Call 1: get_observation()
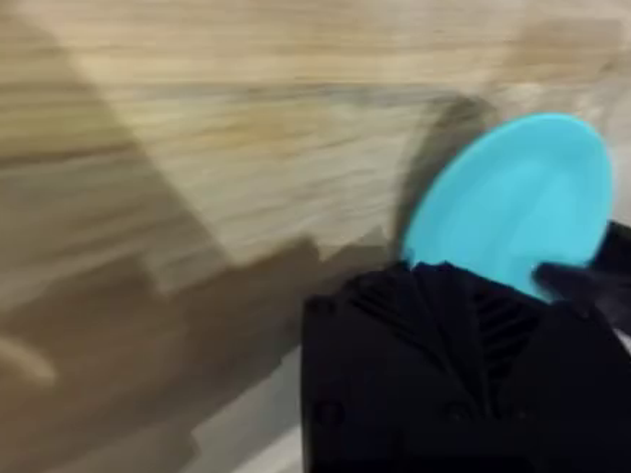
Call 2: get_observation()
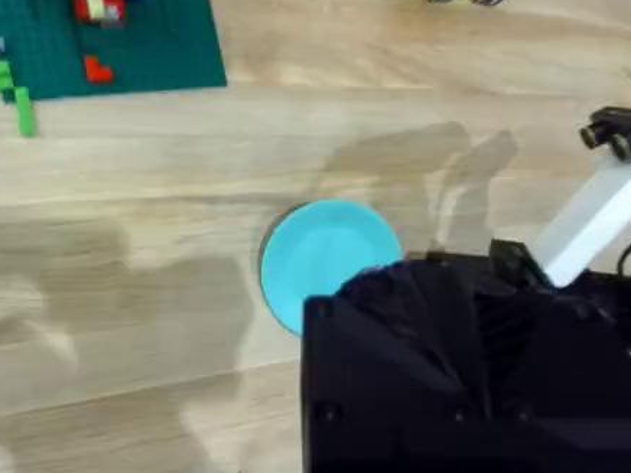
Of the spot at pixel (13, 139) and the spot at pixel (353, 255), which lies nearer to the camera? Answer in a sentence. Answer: It looks like the spot at pixel (13, 139) is nearer.
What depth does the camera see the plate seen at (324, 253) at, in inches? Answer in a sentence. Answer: It's 17.3 in away.
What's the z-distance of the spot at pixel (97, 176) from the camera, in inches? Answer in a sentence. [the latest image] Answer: The depth is 14.6 in.
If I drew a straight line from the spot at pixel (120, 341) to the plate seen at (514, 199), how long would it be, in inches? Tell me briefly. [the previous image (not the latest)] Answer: roughly 6.4 in
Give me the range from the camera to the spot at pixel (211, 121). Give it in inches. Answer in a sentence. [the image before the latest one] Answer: Its depth is about 5.3 in.
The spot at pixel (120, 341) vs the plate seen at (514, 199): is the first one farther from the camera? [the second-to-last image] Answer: No
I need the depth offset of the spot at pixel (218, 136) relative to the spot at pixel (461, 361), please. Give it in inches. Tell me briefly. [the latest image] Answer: Approximately 10.5 in.
